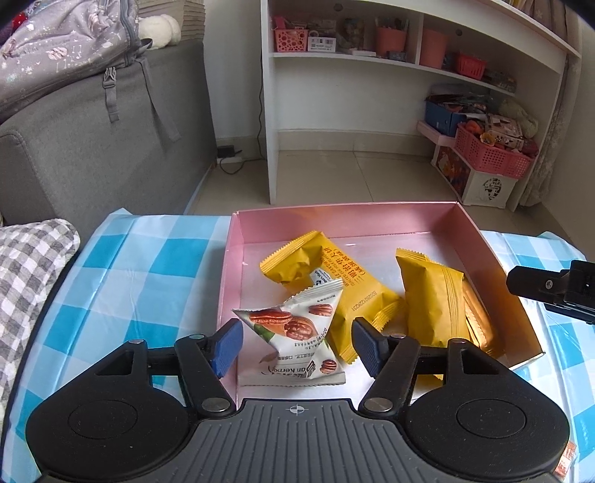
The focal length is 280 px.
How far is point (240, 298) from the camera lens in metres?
0.253

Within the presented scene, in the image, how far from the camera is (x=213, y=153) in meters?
1.006

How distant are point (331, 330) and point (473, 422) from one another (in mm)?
157

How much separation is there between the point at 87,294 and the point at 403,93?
4.083 feet

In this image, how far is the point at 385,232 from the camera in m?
0.308

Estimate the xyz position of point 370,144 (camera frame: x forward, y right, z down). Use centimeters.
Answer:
(115.0, 32.6, -50.6)

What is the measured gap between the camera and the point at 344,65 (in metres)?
0.898

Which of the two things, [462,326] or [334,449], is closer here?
[334,449]

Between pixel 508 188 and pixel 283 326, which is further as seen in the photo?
pixel 508 188

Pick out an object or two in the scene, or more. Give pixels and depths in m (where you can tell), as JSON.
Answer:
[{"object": "golden foil bar wrapper", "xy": [478, 320], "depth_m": 0.215}, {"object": "grey checked cushion", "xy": [30, 275]}, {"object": "shallow pink cardboard box", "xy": [346, 217], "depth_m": 0.292}]

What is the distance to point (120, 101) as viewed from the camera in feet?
1.253

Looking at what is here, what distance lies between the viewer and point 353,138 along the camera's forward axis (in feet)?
3.706

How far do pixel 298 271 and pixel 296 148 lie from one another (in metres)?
1.041

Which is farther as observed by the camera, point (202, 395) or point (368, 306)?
point (368, 306)

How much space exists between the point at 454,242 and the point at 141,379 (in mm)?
326

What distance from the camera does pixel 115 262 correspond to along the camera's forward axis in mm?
278

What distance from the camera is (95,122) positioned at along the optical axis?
33.0 cm

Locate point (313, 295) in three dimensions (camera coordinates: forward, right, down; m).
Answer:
(0.194, 0.011, 0.027)
